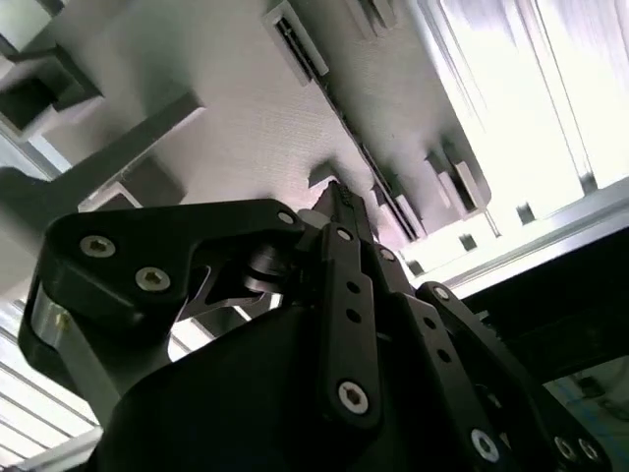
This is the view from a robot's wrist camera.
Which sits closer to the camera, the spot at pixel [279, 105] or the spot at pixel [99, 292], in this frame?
the spot at pixel [99, 292]
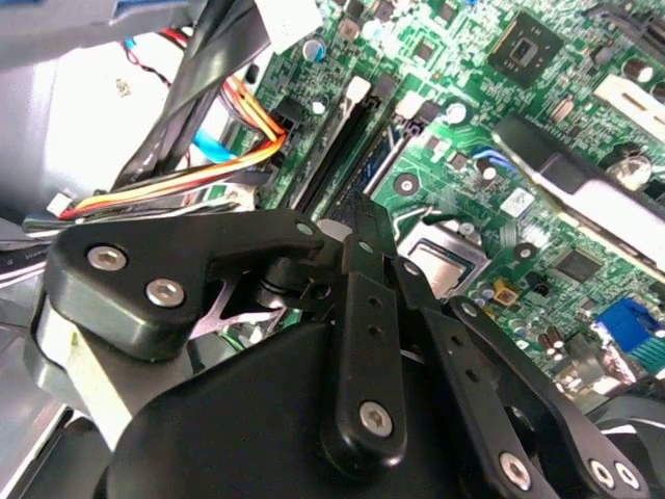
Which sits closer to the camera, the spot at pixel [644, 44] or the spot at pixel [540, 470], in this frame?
the spot at pixel [540, 470]
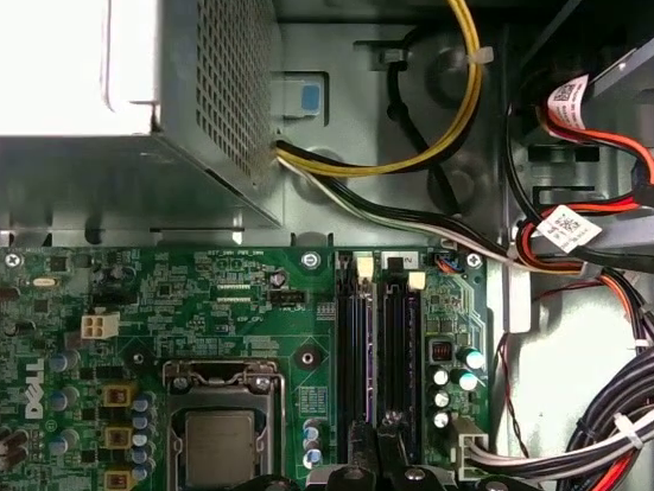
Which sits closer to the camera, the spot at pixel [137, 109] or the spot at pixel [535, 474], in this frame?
the spot at pixel [137, 109]
